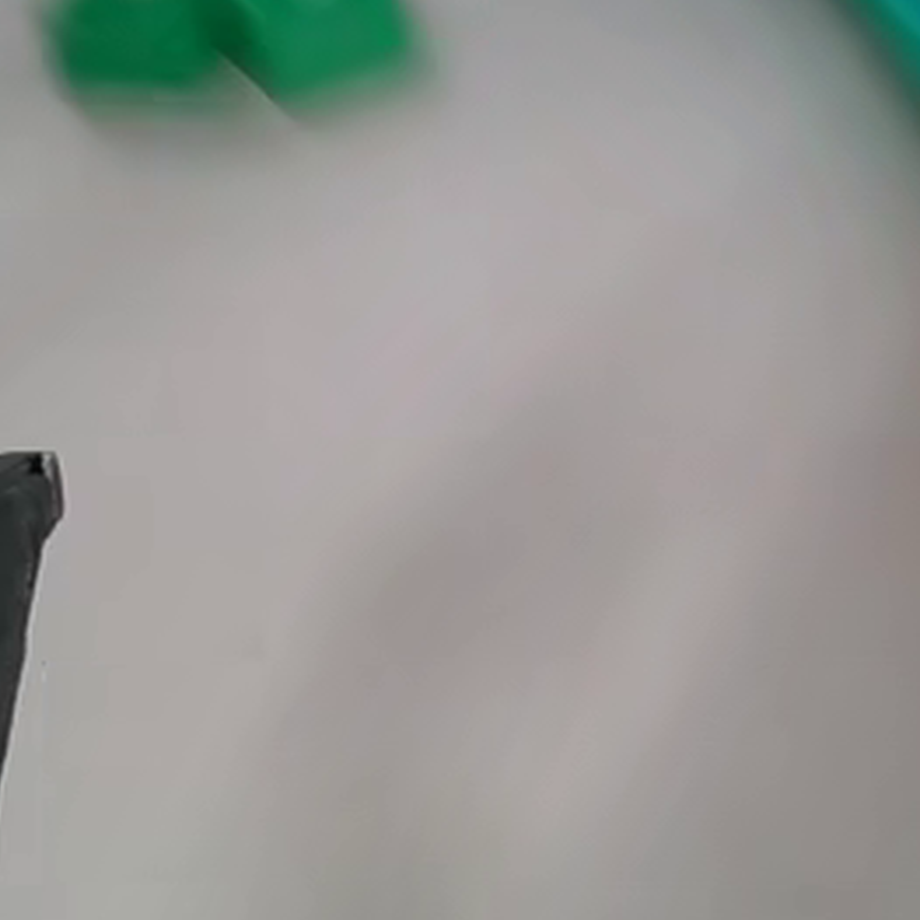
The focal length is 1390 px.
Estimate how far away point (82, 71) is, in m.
0.266
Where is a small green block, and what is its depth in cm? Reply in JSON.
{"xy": [120, 33], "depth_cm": 26.1}
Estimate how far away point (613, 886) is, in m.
0.152
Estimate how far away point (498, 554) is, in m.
0.187
